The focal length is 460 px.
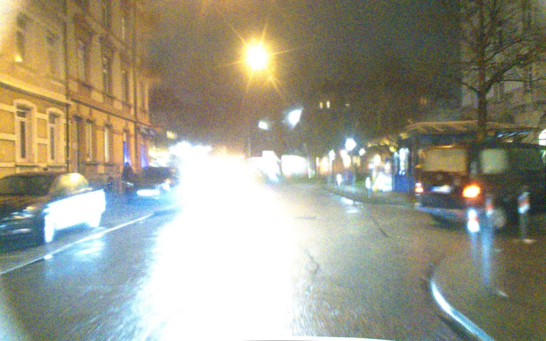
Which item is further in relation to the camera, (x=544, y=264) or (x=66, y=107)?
(x=66, y=107)

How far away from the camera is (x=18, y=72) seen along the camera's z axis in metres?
16.6

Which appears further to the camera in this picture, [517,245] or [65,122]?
[65,122]

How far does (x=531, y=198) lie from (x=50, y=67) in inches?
753

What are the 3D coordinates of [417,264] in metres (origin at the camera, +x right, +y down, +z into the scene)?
(2.21, 1.46, 7.26)

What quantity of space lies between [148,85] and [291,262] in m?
29.9

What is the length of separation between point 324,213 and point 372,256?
19.7 feet

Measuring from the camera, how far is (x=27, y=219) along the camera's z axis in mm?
9226

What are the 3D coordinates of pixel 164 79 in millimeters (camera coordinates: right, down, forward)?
(-8635, -6434, 35148)

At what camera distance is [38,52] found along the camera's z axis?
1822 centimetres

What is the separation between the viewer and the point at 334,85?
1957 inches

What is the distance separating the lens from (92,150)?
2428cm

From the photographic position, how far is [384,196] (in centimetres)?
2008

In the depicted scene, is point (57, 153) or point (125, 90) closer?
point (57, 153)

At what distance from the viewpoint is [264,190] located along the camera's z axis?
46.8m

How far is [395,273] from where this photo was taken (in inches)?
268

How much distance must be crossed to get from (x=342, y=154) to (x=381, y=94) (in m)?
9.00

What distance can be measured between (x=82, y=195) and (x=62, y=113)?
1046 cm

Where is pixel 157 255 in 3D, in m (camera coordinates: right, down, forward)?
(-2.10, 1.46, 8.02)

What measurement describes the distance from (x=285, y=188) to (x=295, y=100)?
8692mm

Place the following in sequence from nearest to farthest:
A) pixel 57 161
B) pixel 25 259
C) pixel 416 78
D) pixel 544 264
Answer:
pixel 544 264 < pixel 25 259 < pixel 416 78 < pixel 57 161

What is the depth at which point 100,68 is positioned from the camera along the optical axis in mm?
25159

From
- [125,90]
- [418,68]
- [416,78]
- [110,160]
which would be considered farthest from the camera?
[125,90]
